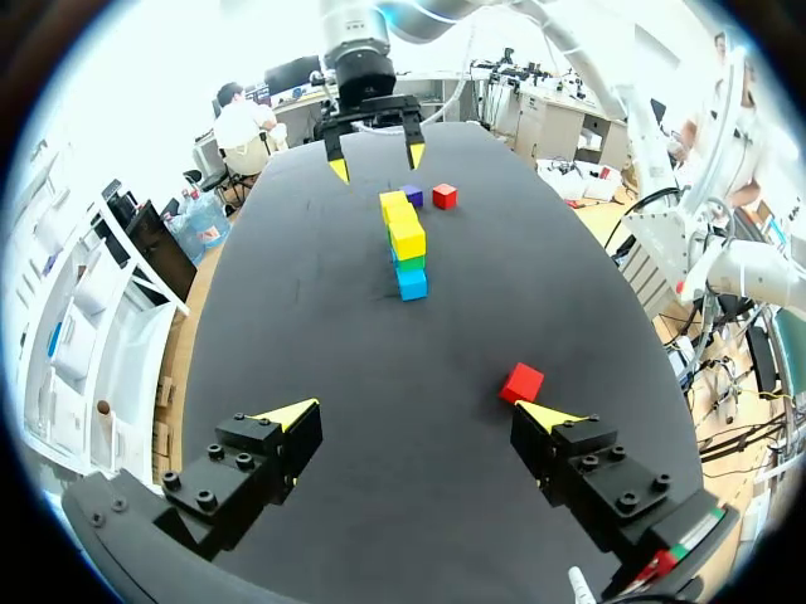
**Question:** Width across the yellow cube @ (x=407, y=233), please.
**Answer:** 34 millimeters

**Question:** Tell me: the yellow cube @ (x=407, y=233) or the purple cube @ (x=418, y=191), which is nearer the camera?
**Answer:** the yellow cube

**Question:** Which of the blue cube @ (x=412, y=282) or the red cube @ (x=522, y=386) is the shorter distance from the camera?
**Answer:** the red cube

